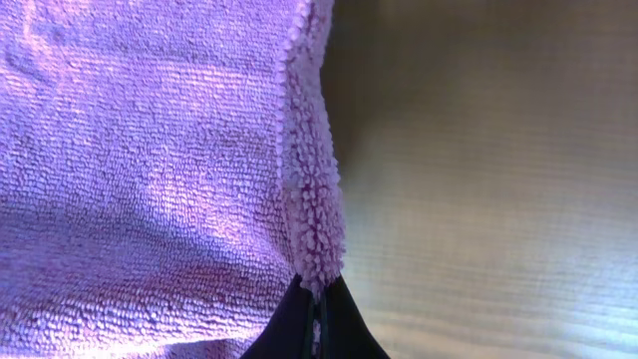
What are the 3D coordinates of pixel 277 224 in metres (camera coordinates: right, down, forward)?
(-0.016, 0.019, 0.133)

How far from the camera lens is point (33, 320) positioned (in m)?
0.12

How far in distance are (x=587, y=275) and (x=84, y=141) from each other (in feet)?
0.79

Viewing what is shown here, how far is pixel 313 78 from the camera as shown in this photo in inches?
4.80

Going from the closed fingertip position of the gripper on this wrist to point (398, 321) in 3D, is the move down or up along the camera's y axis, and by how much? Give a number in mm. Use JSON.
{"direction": "down", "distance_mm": 39}

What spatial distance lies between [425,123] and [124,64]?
0.12 meters

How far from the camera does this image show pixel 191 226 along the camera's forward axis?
136 mm

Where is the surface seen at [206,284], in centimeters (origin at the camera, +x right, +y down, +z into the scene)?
(-4.3, 4.3, 12.9)

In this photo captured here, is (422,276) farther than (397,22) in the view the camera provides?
Yes

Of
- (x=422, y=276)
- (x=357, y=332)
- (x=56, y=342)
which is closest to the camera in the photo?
(x=357, y=332)

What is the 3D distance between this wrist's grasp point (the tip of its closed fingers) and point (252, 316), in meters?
0.04

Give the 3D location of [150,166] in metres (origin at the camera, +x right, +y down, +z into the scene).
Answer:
(-0.069, -0.005, 0.135)

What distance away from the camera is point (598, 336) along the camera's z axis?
0.17 m

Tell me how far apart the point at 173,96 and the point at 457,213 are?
13.3 cm

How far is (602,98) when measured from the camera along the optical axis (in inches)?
5.18

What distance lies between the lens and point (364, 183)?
0.476 ft

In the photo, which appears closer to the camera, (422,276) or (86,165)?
(86,165)

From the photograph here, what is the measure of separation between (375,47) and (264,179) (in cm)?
6.9

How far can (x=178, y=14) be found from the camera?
0.12m

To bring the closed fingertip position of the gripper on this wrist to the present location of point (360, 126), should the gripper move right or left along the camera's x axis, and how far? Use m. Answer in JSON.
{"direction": "right", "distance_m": 0.019}

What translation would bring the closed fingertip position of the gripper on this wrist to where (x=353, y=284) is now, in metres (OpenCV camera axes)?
(0.019, 0.018, 0.066)

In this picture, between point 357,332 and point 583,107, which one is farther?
point 583,107

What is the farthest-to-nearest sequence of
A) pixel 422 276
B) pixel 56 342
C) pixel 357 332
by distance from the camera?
1. pixel 422 276
2. pixel 56 342
3. pixel 357 332

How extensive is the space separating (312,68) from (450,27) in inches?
2.23

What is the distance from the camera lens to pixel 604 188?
14.3 cm

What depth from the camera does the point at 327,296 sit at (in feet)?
0.26
